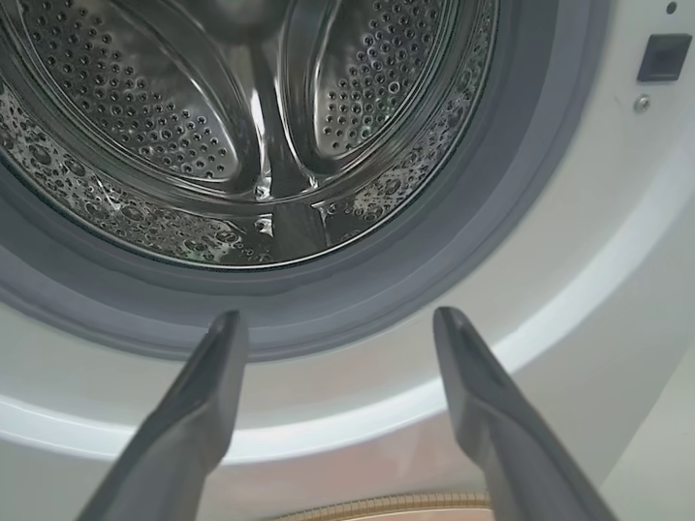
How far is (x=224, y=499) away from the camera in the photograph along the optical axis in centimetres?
33.7

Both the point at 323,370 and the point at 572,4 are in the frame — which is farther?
the point at 323,370

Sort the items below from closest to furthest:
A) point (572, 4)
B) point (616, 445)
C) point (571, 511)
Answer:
point (571, 511) < point (572, 4) < point (616, 445)

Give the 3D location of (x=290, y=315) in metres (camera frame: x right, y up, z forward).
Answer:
(-0.033, -0.032, 0.276)

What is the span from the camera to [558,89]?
0.687 ft

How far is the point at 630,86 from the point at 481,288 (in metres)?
0.126

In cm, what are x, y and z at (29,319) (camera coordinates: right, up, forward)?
(-16.5, -3.1, 24.3)

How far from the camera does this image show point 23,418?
10.58 inches

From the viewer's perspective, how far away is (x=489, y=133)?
24.2cm

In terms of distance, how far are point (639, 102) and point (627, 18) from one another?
4.1 cm

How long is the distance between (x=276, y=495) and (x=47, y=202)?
0.246 metres

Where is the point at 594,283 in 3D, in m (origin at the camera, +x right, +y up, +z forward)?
(0.141, -0.013, 0.275)

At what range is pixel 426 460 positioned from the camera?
0.349 meters

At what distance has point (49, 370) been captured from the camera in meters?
0.265

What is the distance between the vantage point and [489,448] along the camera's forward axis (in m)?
0.076

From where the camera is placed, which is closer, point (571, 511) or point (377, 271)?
point (571, 511)

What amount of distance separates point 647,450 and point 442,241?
466 millimetres

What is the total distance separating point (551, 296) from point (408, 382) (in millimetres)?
103

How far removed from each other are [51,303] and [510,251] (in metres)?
0.243

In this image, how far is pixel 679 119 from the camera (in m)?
0.229

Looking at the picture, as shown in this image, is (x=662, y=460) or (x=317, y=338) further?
(x=662, y=460)

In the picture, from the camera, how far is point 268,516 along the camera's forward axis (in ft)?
1.173

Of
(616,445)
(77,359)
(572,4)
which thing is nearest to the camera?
(572,4)
